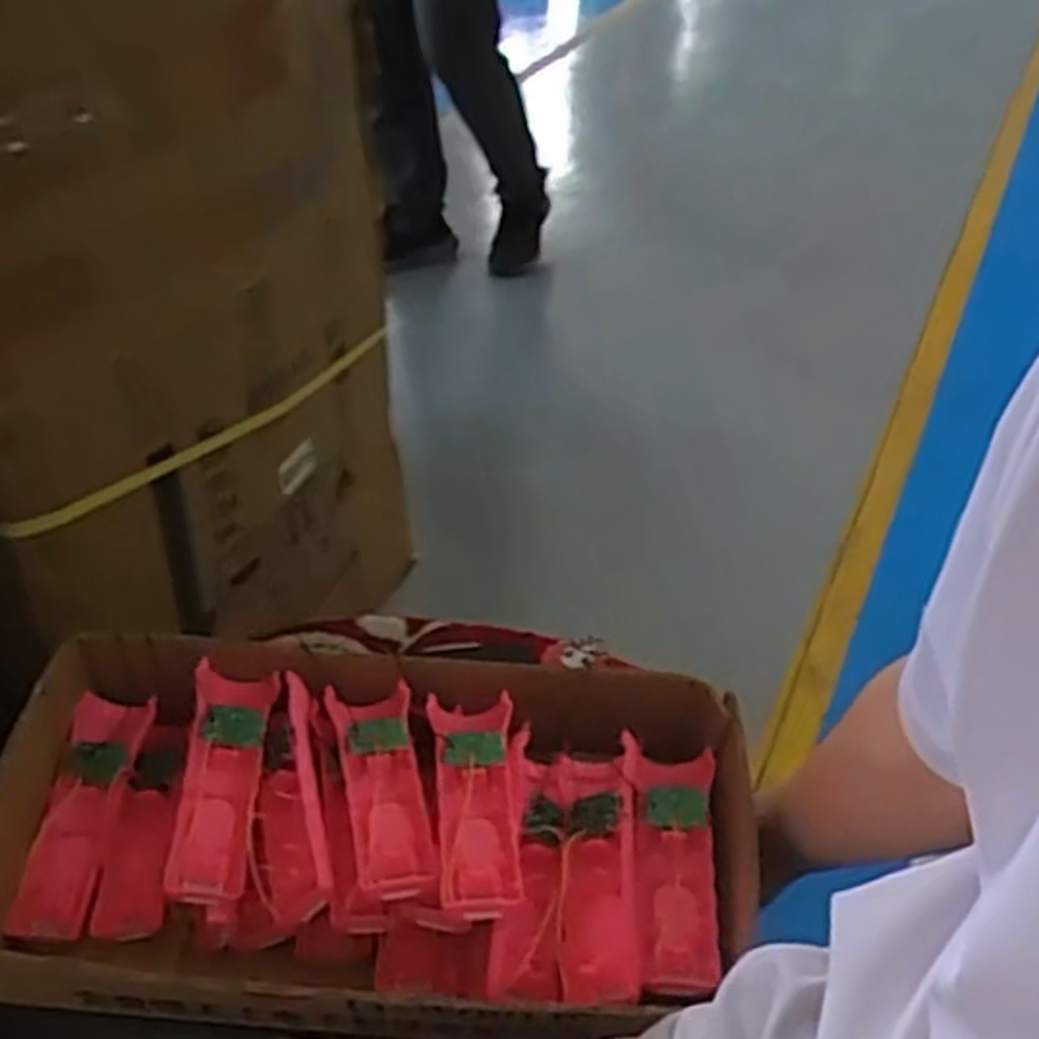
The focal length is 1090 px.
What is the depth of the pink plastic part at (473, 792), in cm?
66.6
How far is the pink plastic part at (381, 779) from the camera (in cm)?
68.1
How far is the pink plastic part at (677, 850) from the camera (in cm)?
63.8
